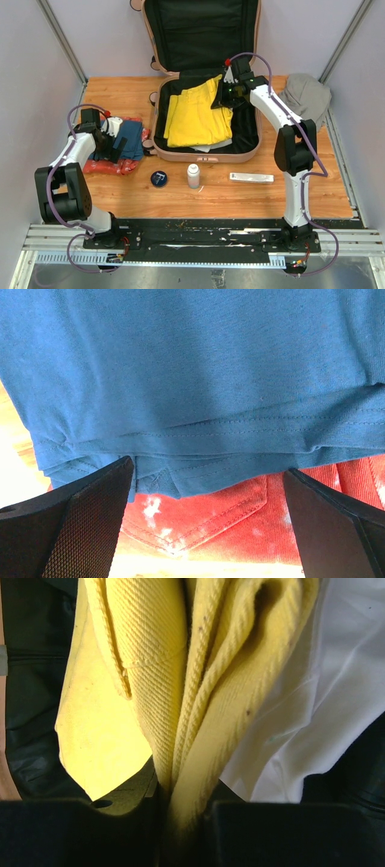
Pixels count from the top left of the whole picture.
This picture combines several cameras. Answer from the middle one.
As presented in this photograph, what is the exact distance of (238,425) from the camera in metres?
0.131

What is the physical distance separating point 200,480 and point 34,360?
0.106 metres

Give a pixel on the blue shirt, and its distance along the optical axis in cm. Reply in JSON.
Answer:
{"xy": [220, 367], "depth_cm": 11.7}

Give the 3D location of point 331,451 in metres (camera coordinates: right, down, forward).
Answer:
(0.070, 0.009, 0.125)

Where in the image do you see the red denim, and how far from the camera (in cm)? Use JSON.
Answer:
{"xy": [214, 512], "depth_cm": 15.8}

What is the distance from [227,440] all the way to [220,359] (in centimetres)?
4.1

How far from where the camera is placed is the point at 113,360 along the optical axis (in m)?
0.124

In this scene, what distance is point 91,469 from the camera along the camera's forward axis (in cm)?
17.7

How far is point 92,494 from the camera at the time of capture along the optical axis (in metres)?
0.102

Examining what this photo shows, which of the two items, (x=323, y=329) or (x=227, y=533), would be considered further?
(x=227, y=533)

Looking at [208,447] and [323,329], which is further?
[208,447]

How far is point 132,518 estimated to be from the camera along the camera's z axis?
17.9cm

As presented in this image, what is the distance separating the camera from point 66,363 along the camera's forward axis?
0.132 meters

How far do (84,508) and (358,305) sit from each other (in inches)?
5.10

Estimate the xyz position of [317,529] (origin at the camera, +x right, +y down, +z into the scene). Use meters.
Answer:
(0.049, 0.038, 0.099)

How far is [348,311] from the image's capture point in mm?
99

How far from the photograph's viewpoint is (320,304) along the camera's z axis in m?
0.100

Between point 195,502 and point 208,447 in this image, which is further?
point 195,502
